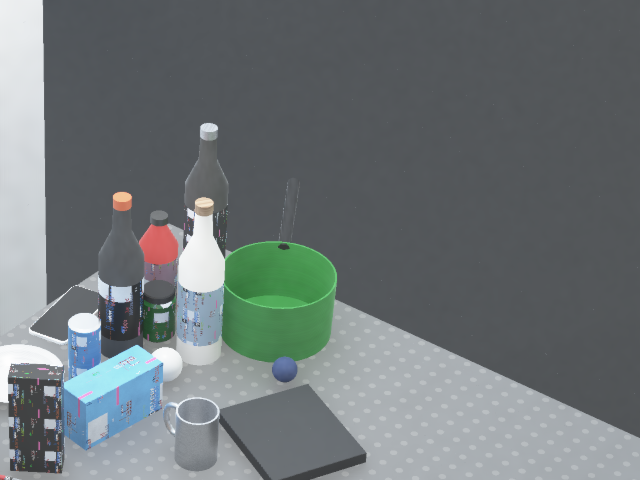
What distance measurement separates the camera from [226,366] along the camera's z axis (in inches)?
134.75

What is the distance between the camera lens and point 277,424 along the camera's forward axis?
327.0 cm

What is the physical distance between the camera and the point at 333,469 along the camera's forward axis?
126.29 inches

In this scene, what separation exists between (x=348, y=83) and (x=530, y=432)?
2650 millimetres

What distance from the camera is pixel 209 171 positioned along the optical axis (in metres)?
3.506

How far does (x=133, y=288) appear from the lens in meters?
3.346

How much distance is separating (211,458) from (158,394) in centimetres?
16.3

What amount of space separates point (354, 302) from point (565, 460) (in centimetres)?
171.9

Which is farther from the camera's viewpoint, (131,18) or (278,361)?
(131,18)

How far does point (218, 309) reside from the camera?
3.376 meters

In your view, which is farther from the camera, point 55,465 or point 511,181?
point 511,181

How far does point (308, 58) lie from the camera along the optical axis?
5.961m

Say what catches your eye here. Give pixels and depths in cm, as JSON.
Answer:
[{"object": "ball", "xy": [284, 369], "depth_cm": 336.9}, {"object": "bottle", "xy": [121, 283], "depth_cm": 333.1}]

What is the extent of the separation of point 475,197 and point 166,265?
204.2 cm

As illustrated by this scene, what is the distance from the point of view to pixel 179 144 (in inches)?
217.04

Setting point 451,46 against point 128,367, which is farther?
point 451,46

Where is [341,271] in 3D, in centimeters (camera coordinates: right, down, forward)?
(5.3, 7.8, 505.9)

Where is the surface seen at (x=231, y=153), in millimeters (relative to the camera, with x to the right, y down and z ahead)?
(-239, -233, 5491)
